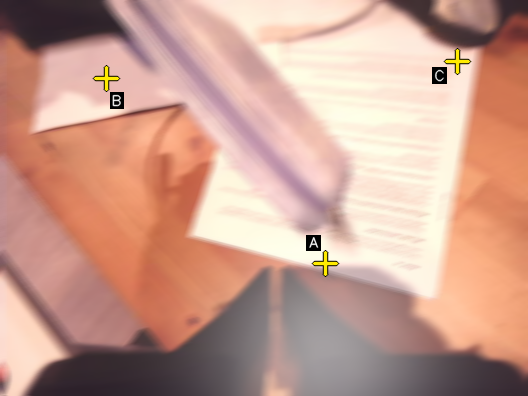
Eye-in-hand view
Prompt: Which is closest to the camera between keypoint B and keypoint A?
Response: keypoint A

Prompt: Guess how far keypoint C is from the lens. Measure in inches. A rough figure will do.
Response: about 13 inches

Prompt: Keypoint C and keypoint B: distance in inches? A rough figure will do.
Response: about 14 inches

